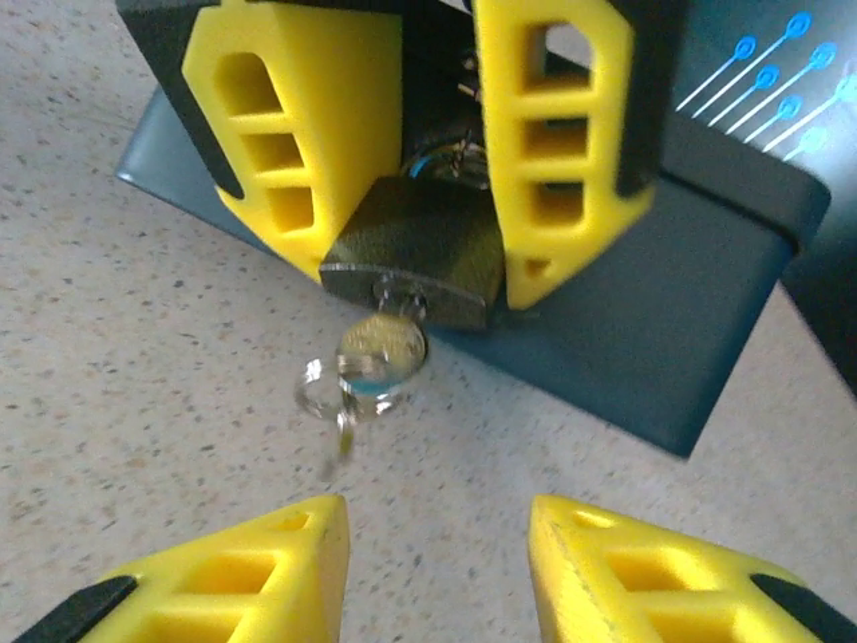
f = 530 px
In which direction and by how much should the end effector translate sideways to align with the tin at (670, 335)? Answer in inches.
right by 2.2 in
Compute the x-y correction (gripper frame, no approach) needed to point the gripper at the padlock at (415, 255). Answer in inches.
left by 0.2 in and up by 1.7 in
Would the gripper still be short of the tin at (670, 335) after advancing 1 in in the direction it points? (yes/no)
yes
How far in front of the tool tip does the padlock at (415, 255) sit along the approach axis, ignoring sideways offset? Answer in inches.
roughly 0.9 in
